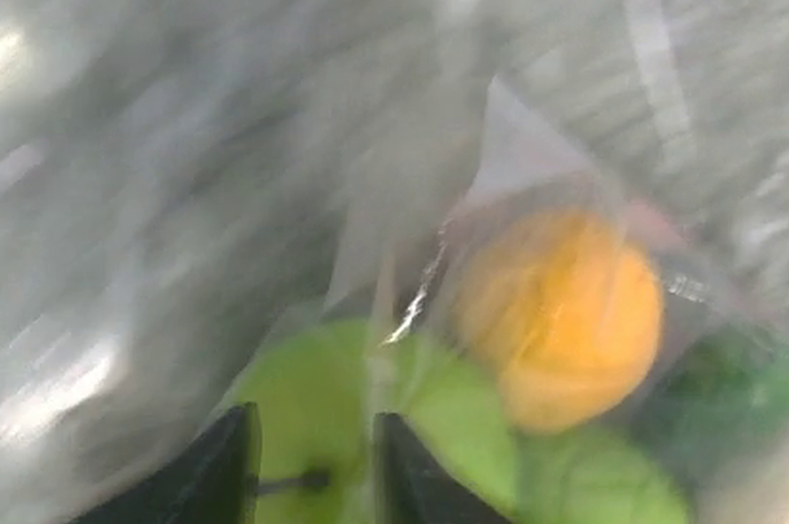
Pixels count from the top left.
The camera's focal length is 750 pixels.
If a tracker's offset is estimated x minus true x (rightward positive), and it put the estimate on the orange at x=558, y=308 when the truth was the green apple at x=315, y=385, is the offset positive or negative?
positive
If the arm is centered on the green apple at x=315, y=385 and needs to be centered on the orange at x=558, y=308, does it move right or left in the camera view?
right
